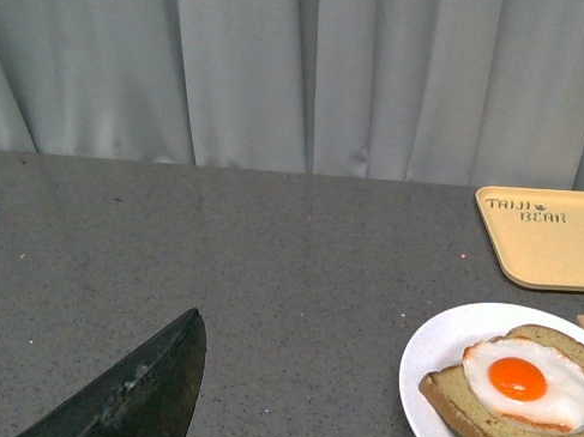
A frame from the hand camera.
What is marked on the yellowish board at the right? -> The words "TAIJI BEAR"
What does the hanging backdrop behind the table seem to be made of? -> It seems to be made of grey fabric.
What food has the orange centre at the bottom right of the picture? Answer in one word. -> Egg
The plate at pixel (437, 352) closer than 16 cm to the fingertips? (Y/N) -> N
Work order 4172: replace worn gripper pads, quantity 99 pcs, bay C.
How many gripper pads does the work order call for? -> 99 pcs
